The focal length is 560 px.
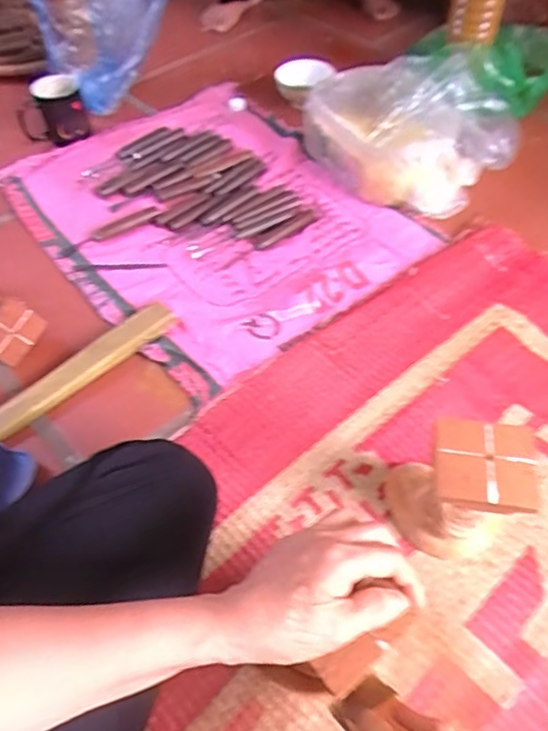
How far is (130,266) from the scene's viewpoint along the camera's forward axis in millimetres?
806

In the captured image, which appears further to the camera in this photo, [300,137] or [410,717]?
[300,137]

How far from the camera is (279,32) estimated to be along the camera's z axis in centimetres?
106.0

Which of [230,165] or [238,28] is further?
[238,28]

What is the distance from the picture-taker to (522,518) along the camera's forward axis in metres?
0.574

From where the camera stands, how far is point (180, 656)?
1.075 ft

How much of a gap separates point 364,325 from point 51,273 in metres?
0.438

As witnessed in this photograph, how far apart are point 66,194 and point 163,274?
0.243 meters

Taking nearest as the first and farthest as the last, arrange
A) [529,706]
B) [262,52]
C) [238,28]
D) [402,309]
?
[529,706] → [402,309] → [262,52] → [238,28]

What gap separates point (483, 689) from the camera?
19.25 inches

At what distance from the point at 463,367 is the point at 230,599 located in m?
0.441

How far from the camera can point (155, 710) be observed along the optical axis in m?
0.483

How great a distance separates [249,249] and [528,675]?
60.4 cm

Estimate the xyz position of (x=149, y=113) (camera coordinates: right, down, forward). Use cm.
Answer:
(-21.7, -43.7, 97.8)

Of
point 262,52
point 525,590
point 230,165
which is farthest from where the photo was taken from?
point 262,52

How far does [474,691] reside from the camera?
488 millimetres

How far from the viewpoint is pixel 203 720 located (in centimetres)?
48.4

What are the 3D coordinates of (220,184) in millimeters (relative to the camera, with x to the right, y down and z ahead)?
(-84, -285, 890)

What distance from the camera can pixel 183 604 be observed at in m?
0.348

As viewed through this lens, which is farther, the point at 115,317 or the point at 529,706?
the point at 115,317

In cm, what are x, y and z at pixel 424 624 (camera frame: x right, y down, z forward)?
(14.0, 24.0, 52.1)

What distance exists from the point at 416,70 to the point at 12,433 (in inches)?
29.02

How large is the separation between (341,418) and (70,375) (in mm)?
323
